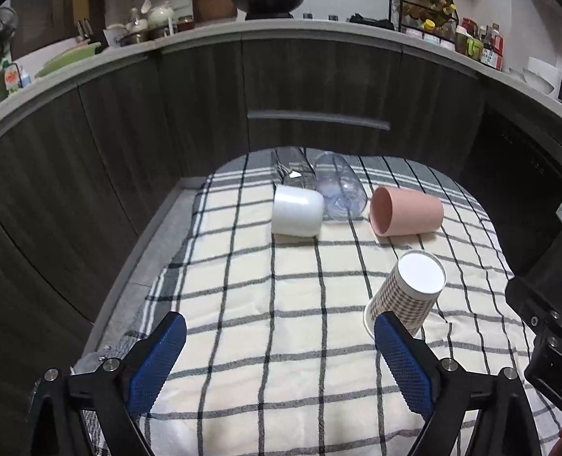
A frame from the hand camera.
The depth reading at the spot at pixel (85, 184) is 56.8 cm.
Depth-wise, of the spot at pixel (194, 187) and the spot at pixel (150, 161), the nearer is the spot at pixel (150, 161).
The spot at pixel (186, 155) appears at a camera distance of 109.9 cm.
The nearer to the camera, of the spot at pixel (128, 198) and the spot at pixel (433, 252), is the spot at pixel (433, 252).
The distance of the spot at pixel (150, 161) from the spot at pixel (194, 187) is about 35.0 cm.
